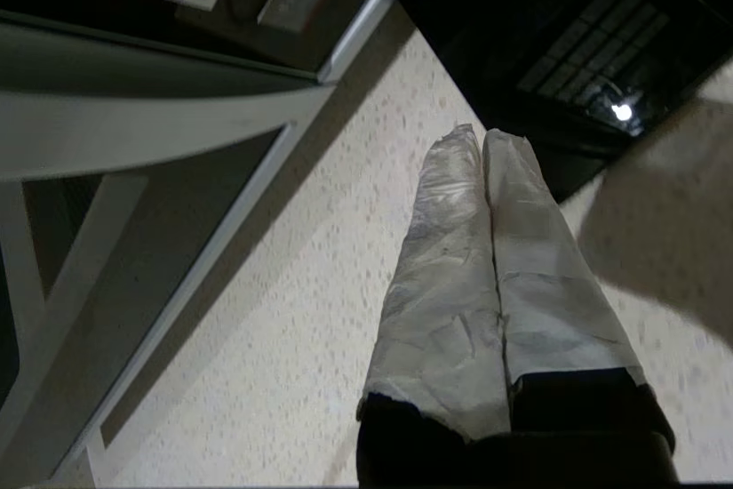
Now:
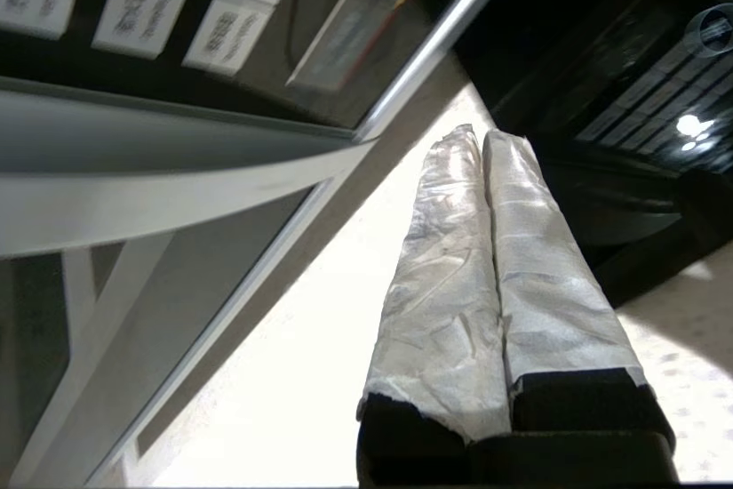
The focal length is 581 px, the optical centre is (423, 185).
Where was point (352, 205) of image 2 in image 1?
[312, 160]
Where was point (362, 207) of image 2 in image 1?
[323, 160]
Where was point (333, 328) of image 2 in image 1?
[301, 278]
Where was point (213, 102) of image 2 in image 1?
[187, 40]
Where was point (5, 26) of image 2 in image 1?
out of view
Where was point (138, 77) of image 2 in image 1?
[119, 12]
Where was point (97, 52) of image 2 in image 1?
out of view
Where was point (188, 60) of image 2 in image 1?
out of view
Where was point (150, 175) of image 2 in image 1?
[137, 99]
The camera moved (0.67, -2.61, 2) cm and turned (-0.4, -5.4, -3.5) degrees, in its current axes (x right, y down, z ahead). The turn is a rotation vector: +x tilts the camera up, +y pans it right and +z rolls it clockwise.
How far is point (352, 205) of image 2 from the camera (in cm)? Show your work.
Match in image 1: (312, 160)
Lens distortion: small
Without the rotation = (312, 160) rotated by (0.4, 5.4, 3.5) degrees = (370, 151)
Parallax in y = 151 − 205 = -54 px
Pixels from centre = 151 − 185 = -34 px
Depth = (focal length × move down − pixels from centre × move ahead) / parallax = (581 × (-2.61) − (-34) × 2) / (-54) = (-1516.41 − (-68)) / (-54) = -1448.41 / (-54) = 26.8 cm
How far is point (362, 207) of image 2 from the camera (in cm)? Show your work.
Match in image 1: (323, 160)
Lens distortion: small
Without the rotation = (323, 160) rotated by (0.4, 5.4, 3.5) degrees = (380, 152)
Parallax in y = 152 − 207 = -55 px
Pixels from centre = 152 − 185 = -33 px
Depth = (focal length × move down − pixels from centre × move ahead) / parallax = (581 × (-2.61) − (-33) × 2) / (-55) = (-1516.41 − (-66)) / (-55) = -1450.41 / (-55) = 26.4 cm
